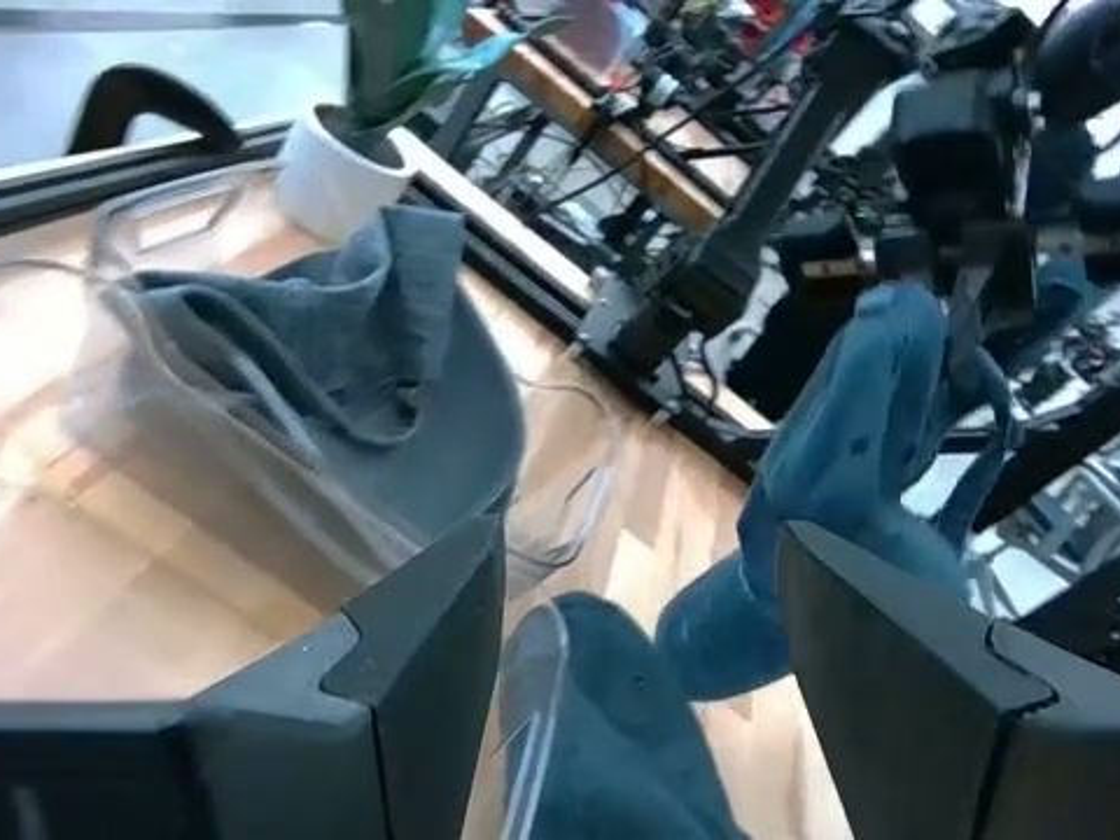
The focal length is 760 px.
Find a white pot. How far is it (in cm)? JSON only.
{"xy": [337, 185], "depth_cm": 58.7}
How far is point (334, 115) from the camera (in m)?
0.601
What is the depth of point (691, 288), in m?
0.707
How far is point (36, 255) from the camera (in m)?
0.421
